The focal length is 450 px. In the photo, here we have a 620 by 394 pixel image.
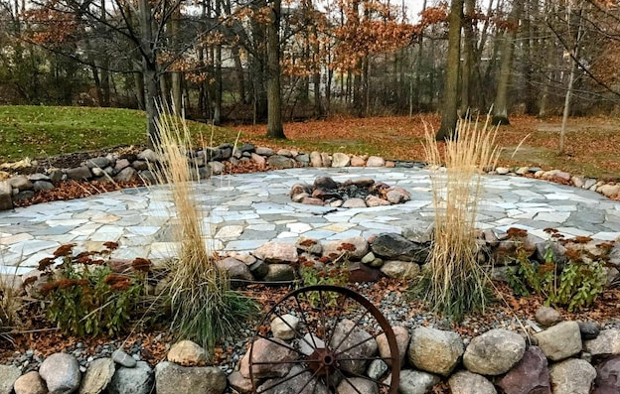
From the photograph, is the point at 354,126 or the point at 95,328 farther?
the point at 354,126

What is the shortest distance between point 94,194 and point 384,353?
141 inches

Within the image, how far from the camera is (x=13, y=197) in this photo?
4037 mm

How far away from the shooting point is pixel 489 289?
2.45 m

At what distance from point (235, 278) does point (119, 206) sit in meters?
2.05

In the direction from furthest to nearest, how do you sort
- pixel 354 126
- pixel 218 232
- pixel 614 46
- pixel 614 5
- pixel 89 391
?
pixel 354 126
pixel 614 46
pixel 614 5
pixel 218 232
pixel 89 391

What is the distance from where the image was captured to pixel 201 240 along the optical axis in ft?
6.99

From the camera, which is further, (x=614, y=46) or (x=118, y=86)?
(x=118, y=86)

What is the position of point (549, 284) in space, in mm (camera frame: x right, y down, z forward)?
(1287, 469, 2429)

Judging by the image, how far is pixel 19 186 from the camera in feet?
13.5

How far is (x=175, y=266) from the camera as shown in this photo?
2.18 m

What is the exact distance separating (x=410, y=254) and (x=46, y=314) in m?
1.90

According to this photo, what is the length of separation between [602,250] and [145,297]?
2.51 m

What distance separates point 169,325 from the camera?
2198 millimetres

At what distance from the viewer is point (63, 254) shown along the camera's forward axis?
6.92 ft

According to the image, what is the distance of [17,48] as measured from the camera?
10688mm

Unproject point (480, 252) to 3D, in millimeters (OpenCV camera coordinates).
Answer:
(948, 310, 2520)

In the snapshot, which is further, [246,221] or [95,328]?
[246,221]

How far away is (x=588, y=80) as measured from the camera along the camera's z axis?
37.5ft

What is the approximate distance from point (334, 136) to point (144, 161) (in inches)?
226

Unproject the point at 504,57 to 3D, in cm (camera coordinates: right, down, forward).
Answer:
(465, -336, 1085)

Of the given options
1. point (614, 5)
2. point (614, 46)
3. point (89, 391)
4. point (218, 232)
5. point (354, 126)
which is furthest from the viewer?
point (354, 126)

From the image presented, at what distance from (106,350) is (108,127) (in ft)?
19.4
